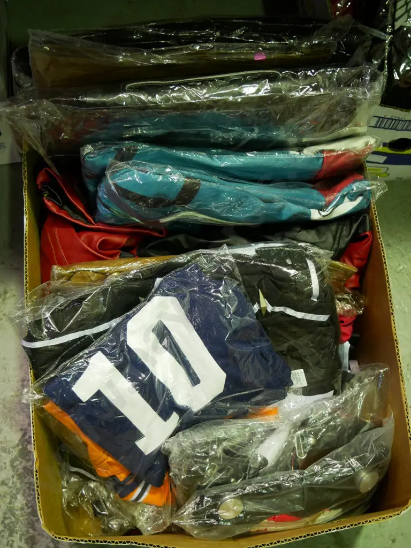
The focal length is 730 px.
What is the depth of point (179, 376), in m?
0.792
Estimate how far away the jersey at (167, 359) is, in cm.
82.0
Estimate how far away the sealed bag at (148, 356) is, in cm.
82.0
